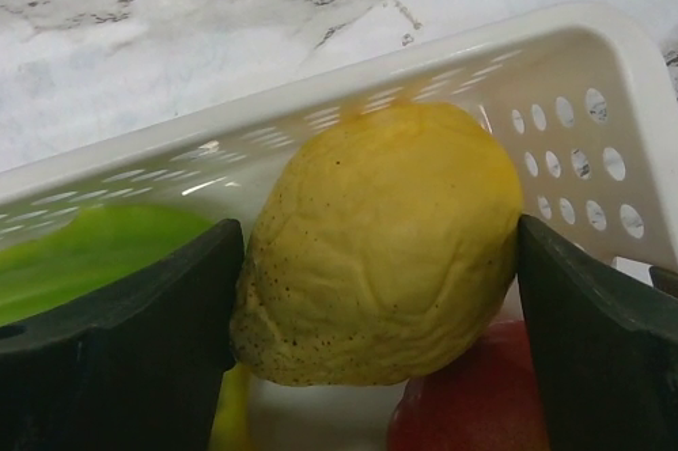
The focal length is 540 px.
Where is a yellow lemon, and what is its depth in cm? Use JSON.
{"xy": [379, 266], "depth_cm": 11.3}
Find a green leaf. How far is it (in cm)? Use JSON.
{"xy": [33, 277], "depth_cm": 13.0}
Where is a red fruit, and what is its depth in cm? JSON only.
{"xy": [468, 424], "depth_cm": 13.5}
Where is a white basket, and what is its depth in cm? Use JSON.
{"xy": [567, 83], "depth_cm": 13.5}
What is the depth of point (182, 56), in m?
0.183
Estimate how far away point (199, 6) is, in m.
0.183
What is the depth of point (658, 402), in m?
0.066
